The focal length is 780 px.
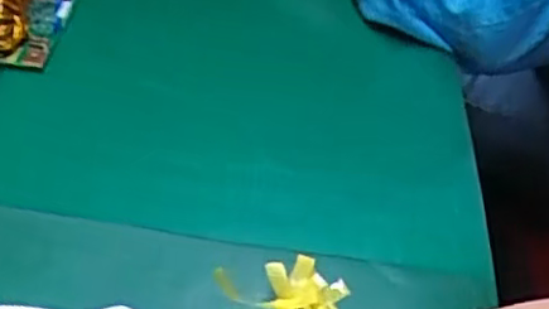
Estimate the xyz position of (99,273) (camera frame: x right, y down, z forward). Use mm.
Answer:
(-100, 68, 442)

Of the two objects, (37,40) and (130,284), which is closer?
(130,284)

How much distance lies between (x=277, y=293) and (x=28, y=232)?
14.9cm

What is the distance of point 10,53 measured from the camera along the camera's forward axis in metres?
0.573

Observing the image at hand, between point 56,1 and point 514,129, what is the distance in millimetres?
517

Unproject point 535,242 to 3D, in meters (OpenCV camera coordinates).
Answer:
(0.302, 0.101, 0.934)

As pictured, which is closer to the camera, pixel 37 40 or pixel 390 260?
pixel 390 260

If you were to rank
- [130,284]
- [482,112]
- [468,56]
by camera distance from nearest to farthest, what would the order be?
1. [130,284]
2. [468,56]
3. [482,112]

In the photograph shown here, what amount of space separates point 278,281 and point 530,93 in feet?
1.685

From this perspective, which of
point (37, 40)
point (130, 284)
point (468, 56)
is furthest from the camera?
point (468, 56)

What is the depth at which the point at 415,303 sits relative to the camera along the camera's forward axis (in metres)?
0.443

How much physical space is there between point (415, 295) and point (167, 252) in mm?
144

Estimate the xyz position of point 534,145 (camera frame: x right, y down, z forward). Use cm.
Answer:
(28.7, -1.1, 88.5)

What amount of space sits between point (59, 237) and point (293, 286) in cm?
13.9

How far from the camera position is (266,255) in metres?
0.459

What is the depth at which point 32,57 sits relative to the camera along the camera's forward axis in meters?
0.578

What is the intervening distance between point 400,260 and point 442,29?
257mm

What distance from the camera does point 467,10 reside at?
0.644m

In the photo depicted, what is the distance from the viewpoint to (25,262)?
0.438 metres

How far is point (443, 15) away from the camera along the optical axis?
2.133ft

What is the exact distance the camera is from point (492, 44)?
0.645 m

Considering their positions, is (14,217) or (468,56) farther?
(468,56)

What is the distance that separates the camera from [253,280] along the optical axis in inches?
17.29
